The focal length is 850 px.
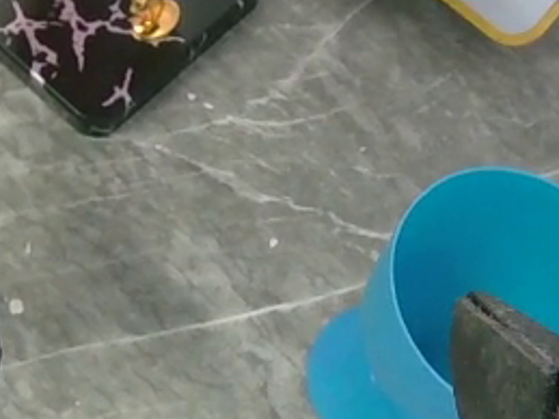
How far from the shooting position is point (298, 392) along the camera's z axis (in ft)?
1.348

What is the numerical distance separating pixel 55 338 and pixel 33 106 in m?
0.125

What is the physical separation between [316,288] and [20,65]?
7.47 inches

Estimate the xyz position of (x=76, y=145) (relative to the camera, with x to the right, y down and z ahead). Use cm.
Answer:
(-10.6, -3.3, 43.9)

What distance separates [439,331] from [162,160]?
0.169 meters

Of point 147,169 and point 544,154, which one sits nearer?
point 147,169

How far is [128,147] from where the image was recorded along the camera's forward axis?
0.443m

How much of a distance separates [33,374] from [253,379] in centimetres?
10.4

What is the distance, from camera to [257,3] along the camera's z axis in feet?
1.606

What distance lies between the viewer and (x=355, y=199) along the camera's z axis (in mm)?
454

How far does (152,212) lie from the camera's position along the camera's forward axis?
17.03 inches

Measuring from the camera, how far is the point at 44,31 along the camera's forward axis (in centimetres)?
43.9

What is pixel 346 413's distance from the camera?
1.335 ft

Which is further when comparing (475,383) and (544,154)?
(544,154)

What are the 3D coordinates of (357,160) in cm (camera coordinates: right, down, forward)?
(4.2, -2.6, 46.2)

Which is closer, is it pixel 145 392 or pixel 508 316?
pixel 508 316

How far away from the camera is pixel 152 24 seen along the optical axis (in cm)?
44.9

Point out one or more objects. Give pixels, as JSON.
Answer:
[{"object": "blue glass", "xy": [512, 284]}]
